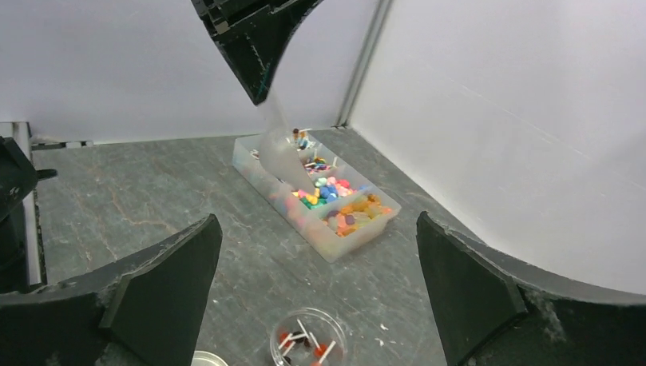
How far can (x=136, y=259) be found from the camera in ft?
0.312

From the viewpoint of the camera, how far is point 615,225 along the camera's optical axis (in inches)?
22.17

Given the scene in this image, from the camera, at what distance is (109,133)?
2.252 feet

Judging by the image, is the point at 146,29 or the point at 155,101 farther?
the point at 155,101

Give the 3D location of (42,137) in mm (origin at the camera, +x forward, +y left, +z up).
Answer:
(617, 508, 83)

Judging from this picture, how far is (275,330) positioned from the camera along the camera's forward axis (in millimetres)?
422

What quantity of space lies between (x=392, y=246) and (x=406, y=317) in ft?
0.470

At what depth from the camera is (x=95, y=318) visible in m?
0.067

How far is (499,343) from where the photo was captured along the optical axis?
8.1 cm

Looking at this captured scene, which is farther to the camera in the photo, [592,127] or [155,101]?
[155,101]

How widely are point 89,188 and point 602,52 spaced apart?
0.827m

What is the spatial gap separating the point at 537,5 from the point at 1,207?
0.807 meters

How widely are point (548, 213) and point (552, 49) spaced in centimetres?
29.2

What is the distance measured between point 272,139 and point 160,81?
0.438 metres

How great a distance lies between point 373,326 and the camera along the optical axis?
0.467 meters

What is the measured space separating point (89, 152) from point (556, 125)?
814 mm

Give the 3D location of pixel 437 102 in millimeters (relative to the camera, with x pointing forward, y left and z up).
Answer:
(782, -261, 182)

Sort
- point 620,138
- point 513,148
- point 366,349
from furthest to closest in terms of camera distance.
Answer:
1. point 513,148
2. point 620,138
3. point 366,349

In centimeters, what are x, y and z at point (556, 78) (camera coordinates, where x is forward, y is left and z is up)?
(59.8, -40.8, 18.2)

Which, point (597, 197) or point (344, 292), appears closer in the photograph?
point (344, 292)

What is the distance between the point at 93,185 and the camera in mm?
524

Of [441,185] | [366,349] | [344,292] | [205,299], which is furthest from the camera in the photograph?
[441,185]

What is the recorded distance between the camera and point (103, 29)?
57.3 cm
